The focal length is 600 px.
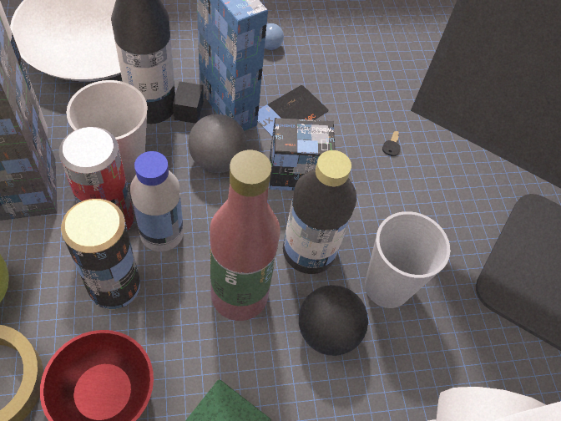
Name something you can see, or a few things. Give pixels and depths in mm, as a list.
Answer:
- box (297, 149): 644 mm
- bowl (68, 38): 792 mm
- cup (406, 252): 632 mm
- bottle (244, 240): 485 mm

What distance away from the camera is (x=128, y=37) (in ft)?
2.032

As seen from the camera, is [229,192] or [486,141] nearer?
[229,192]

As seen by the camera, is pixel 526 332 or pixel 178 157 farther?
pixel 178 157

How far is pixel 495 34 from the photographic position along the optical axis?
0.502 m

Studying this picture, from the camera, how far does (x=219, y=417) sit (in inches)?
21.39

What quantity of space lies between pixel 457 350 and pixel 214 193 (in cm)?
31.3

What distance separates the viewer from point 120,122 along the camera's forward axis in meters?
0.685

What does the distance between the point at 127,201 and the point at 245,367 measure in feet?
0.677

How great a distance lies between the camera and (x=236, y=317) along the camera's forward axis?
610mm

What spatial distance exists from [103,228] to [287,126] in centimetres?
24.2

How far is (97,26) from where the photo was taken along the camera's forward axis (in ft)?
2.650

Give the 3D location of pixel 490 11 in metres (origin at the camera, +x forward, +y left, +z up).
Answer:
(0.489, -0.169, 0.160)

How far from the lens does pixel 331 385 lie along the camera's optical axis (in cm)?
59.2

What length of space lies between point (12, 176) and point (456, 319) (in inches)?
18.74

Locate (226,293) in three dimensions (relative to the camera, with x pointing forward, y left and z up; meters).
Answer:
(0.565, 0.051, -0.078)

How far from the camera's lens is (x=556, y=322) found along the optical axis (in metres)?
0.639

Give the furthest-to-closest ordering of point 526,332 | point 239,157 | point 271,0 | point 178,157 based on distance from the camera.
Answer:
point 271,0, point 178,157, point 526,332, point 239,157
